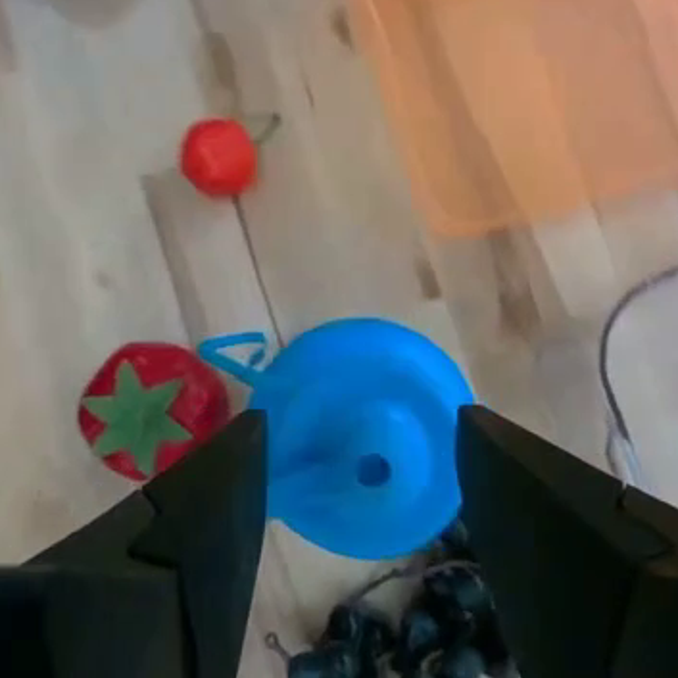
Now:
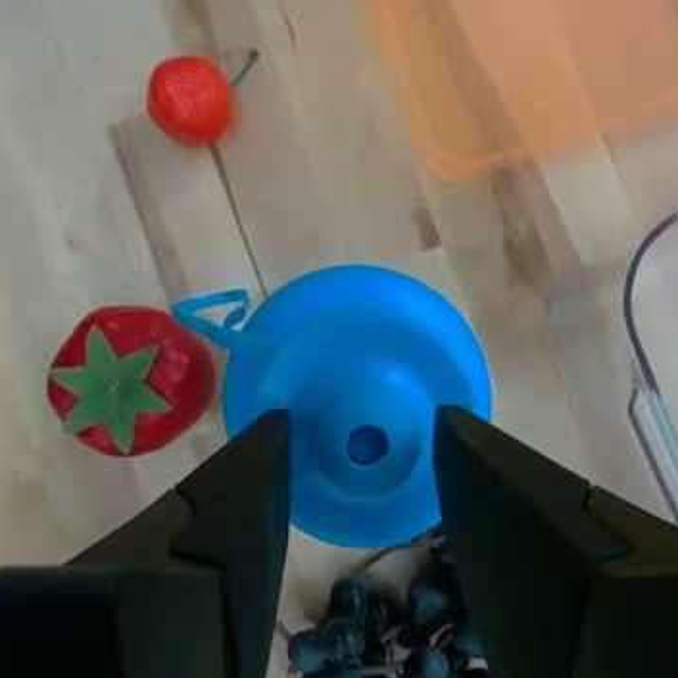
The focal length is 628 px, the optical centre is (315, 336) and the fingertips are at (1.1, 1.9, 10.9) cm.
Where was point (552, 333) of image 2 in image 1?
[541, 381]
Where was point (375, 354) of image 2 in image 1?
[381, 398]
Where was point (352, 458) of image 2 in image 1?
[360, 480]
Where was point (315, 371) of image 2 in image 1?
[329, 411]
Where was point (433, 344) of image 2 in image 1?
[431, 392]
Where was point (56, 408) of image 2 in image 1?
[85, 433]
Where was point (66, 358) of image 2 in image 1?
[96, 388]
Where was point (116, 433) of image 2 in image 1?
[139, 458]
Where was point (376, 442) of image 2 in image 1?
[381, 468]
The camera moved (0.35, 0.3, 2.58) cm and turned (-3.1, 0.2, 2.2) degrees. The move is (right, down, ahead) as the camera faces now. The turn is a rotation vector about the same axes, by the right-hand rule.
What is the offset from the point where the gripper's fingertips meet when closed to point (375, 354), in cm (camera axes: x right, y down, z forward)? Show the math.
Same point in image 1: (381, 398)
Lens distortion: small
Corrected for the turn = (381, 398) rotated by (3.1, -0.2, -2.2) degrees = (380, 361)
Shift in y = 361 - 354 = 7 px, too small to triangulate
Depth ≈ 11.3 cm
Right of the camera = (x - centre x) × depth / focal length = (375 - 315) × 11.3 / 628 = 1.1 cm
Down from the camera = (y - centre y) × depth / focal length = (354 - 336) × 11.3 / 628 = 0.3 cm
From the fingertips = (right, down, depth) - fingertips = (1.1, 0.3, 11.3) - (1.1, 1.9, 10.9) = (0.0, -1.6, 0.4) cm
Between the fingers? maybe
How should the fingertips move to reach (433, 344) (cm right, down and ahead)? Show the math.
Same point in image 1: (431, 392)
Lens distortion: small
Corrected for the turn = (431, 392) rotated by (3.1, -0.2, -2.2) degrees = (430, 353)
Shift in y = 353 - 344 = 9 px, too small to triangulate
Depth ≈ 11.4 cm
Right of the camera = (x - centre x) × depth / focal length = (433 - 315) × 11.4 / 628 = 2.1 cm
Down from the camera = (y - centre y) × depth / focal length = (344 - 336) × 11.4 / 628 = 0.1 cm
From the fingertips = (right, down, depth) - fingertips = (2.1, 0.1, 11.4) - (1.1, 1.9, 10.9) = (1.0, -1.8, 0.5) cm
Between the fingers? maybe
